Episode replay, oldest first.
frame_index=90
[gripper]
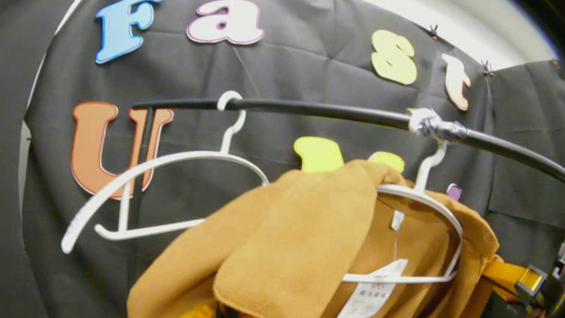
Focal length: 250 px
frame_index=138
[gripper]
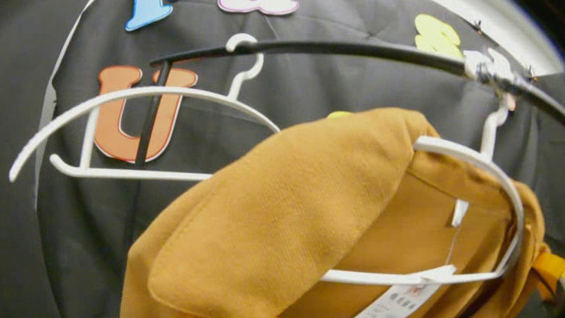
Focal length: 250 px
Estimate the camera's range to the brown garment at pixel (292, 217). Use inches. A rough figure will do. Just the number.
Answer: 4
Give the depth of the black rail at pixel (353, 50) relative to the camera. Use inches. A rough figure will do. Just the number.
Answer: 7
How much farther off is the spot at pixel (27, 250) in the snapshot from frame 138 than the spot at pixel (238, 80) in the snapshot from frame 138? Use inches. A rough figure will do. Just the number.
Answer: 6
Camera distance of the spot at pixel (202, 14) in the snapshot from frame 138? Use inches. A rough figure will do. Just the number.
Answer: 22
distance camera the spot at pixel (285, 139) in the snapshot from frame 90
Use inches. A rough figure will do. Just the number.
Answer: 24
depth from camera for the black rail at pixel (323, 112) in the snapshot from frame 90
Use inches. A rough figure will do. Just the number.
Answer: 10
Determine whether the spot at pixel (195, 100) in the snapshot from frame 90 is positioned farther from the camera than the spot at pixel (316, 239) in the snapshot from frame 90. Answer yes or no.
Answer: yes
